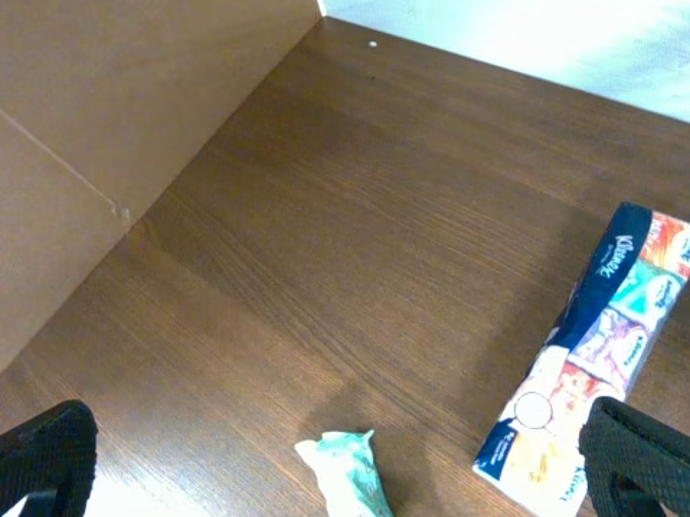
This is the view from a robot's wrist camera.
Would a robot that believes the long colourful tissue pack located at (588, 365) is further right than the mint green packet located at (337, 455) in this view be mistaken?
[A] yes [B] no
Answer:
[B] no
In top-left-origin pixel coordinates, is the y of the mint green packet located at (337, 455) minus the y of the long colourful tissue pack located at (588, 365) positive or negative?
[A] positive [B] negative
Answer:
[A] positive
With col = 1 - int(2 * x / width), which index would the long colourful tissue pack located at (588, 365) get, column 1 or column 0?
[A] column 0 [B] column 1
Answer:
[A] column 0
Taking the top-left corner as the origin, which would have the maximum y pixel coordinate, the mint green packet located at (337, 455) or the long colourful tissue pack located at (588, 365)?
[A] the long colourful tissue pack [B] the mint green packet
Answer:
[B] the mint green packet
